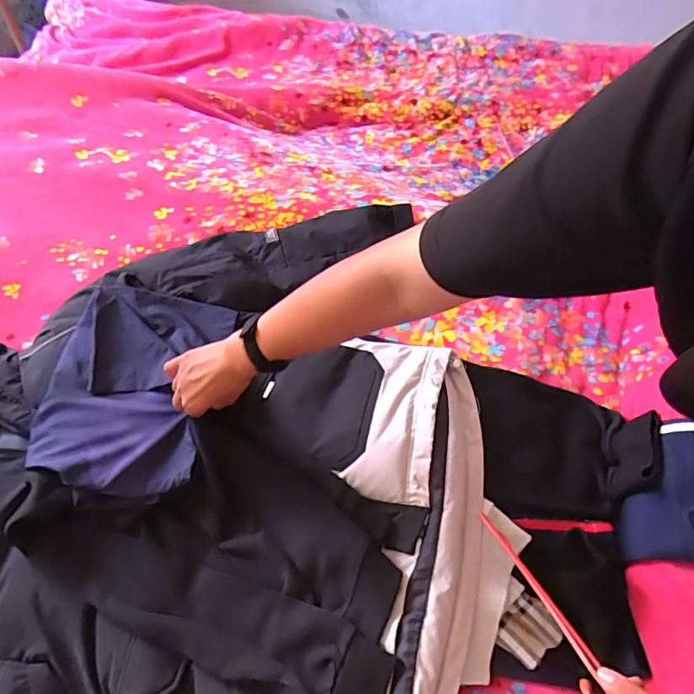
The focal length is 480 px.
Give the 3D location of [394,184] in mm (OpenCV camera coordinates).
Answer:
(104, -355, 1044)

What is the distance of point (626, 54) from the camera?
1260 millimetres

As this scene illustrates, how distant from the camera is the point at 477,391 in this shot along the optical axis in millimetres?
721

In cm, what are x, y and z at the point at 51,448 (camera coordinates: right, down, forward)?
(-38.8, 13.3, 62.9)

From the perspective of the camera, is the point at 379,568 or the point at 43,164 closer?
the point at 379,568

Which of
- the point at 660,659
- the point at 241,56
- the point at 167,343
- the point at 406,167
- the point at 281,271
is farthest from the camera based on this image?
the point at 241,56

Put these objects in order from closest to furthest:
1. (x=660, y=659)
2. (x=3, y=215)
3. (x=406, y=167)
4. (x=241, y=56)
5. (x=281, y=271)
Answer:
1. (x=660, y=659)
2. (x=281, y=271)
3. (x=3, y=215)
4. (x=406, y=167)
5. (x=241, y=56)

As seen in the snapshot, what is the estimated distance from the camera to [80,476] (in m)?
0.60

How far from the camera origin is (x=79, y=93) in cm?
103.4

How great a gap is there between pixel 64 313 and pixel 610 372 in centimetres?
87.8

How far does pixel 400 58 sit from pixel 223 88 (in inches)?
18.97

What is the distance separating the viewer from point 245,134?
3.424 ft

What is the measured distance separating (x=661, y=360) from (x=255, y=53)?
4.084 feet

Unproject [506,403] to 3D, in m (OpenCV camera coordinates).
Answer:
(0.238, 0.085, 0.715)

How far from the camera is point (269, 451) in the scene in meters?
0.64

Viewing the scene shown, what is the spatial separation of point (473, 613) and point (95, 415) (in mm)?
542

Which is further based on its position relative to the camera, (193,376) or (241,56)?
(241,56)

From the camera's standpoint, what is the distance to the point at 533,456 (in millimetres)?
681

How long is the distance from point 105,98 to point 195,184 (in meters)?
0.34

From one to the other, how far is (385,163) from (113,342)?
0.75m

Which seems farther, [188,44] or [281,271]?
[188,44]

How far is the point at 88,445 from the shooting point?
0.63m

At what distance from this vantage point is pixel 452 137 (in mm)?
1178
